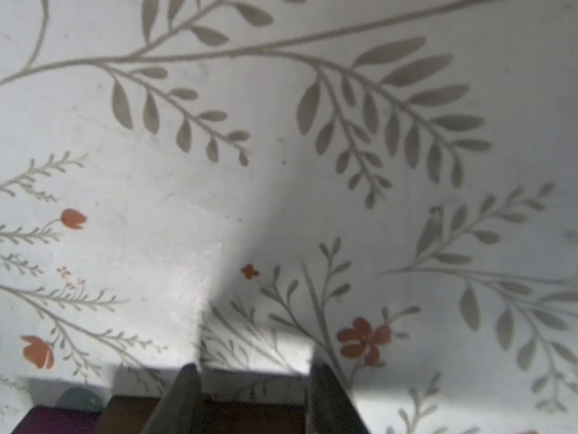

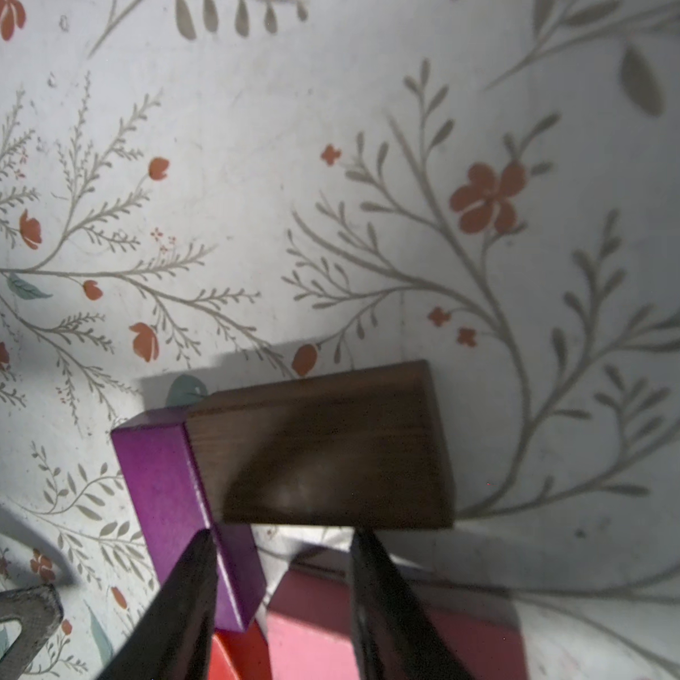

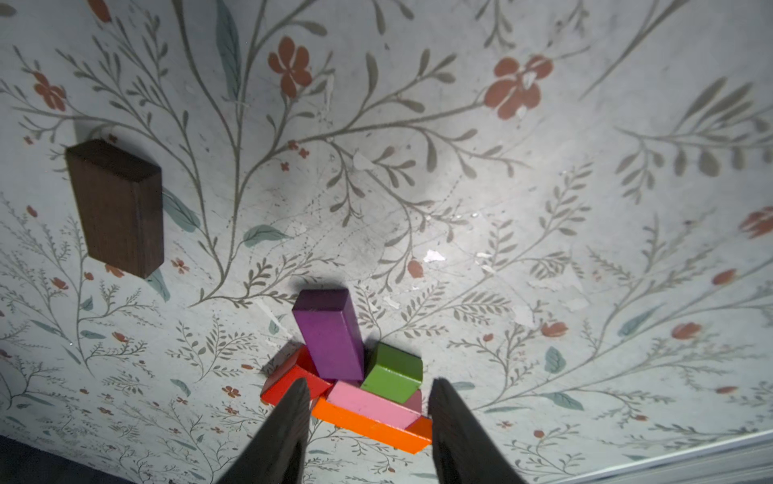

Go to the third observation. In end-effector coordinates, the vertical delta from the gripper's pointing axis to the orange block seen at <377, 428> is five inches down.
